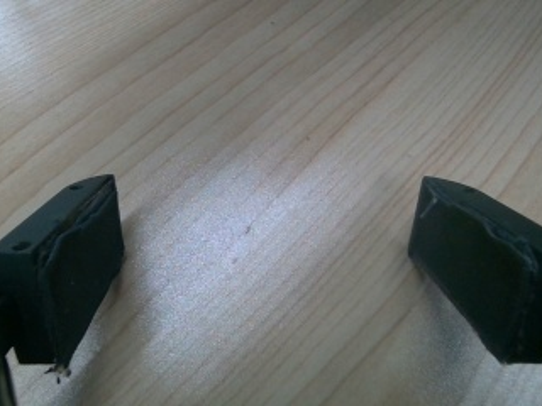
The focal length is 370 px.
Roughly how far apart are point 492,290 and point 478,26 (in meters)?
0.121

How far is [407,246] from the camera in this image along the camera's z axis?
0.108m

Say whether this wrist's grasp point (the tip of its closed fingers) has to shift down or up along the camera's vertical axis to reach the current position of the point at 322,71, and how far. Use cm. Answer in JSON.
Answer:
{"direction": "up", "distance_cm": 4.9}

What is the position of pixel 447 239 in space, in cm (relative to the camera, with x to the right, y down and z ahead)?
(3.9, 0.8, 8.4)

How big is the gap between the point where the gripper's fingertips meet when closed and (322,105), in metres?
0.041

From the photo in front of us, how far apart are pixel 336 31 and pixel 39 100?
110mm

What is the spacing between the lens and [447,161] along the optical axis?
0.122m

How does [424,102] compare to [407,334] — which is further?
[424,102]

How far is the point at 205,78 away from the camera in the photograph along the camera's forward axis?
5.01 inches

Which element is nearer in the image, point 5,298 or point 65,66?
point 5,298

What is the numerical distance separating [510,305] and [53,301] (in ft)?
0.269

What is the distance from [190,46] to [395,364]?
122 mm

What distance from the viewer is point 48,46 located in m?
0.128

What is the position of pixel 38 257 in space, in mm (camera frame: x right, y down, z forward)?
(-39, 9, 59)

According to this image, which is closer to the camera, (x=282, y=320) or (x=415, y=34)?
(x=282, y=320)

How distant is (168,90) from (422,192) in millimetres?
87

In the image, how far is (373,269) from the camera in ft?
0.343

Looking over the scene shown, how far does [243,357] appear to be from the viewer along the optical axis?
0.092 metres

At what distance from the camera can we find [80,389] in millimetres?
85

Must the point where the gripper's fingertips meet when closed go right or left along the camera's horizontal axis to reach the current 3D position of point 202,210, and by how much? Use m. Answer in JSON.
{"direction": "left", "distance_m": 0.022}

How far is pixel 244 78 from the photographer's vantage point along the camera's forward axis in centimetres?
12.9

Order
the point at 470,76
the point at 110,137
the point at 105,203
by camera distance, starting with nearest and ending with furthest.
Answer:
1. the point at 105,203
2. the point at 110,137
3. the point at 470,76

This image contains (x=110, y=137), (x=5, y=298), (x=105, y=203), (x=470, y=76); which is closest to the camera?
(x=5, y=298)

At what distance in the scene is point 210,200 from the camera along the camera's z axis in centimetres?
10.9

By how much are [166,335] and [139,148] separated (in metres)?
0.058

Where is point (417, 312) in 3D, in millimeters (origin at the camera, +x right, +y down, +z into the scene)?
(39, 29, 101)

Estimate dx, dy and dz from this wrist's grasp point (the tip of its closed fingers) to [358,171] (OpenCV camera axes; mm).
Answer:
(25, -12, 5)
